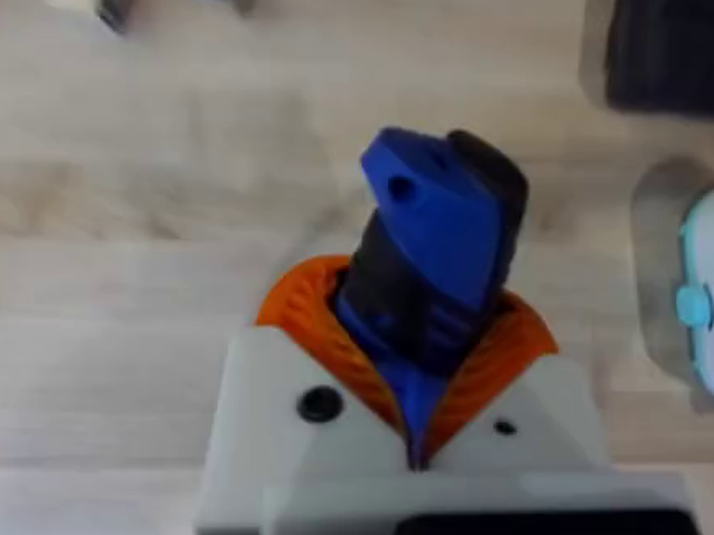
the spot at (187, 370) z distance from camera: 37.6 centimeters
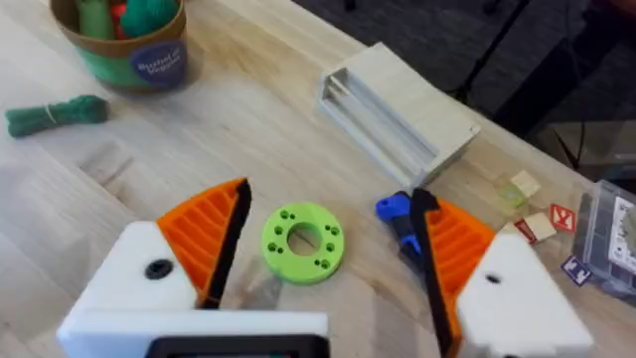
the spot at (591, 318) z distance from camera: 40.5 centimeters
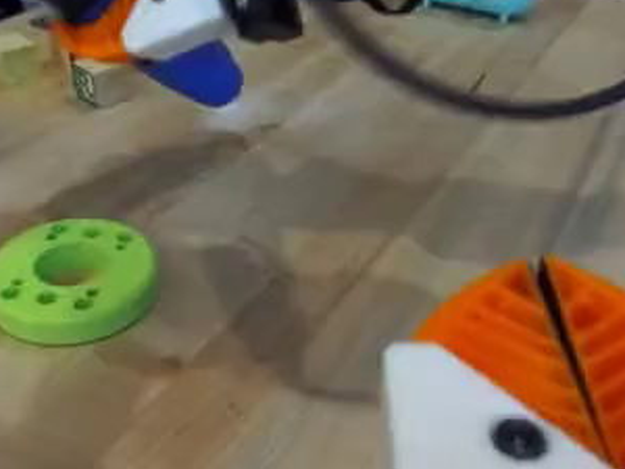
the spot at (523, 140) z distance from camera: 58.8 centimeters
